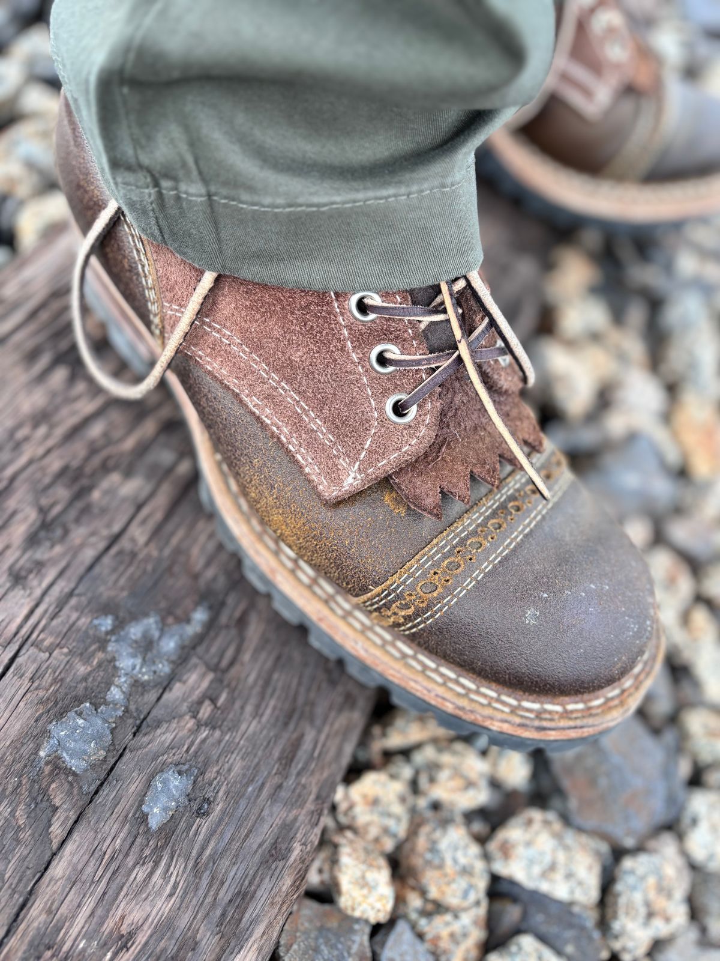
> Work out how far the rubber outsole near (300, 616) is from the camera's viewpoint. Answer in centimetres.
35.3 centimetres
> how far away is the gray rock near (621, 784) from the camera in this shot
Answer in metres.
0.392 metres
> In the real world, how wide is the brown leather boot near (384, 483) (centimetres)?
11.1 centimetres
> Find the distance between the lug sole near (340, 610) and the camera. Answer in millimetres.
342 millimetres
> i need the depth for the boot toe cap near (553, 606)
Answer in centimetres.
32.1 centimetres
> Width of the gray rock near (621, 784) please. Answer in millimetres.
46 millimetres
